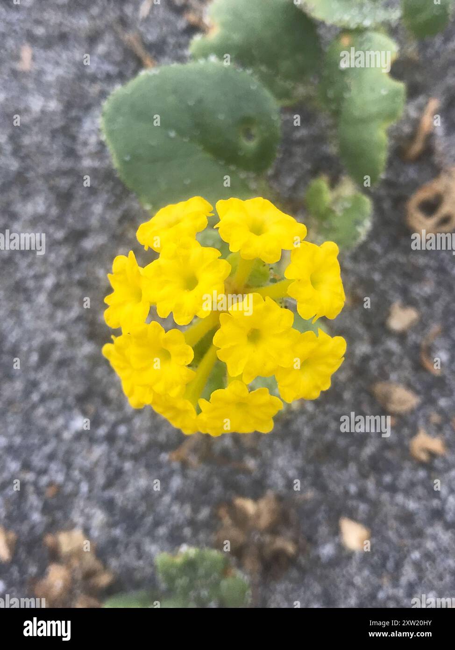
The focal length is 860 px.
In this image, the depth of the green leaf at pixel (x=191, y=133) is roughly 17.0 cm.
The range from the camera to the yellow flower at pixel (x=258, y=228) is 14.2 cm.
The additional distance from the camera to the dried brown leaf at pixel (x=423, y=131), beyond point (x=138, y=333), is 5.5 cm.
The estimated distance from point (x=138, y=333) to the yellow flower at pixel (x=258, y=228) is 2.6 cm.
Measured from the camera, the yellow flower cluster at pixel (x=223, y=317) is 13.9 cm away.
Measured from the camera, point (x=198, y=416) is 14.8 cm away.
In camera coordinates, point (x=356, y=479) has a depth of 20.2 cm.
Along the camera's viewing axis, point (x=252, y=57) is 17.7 cm out.
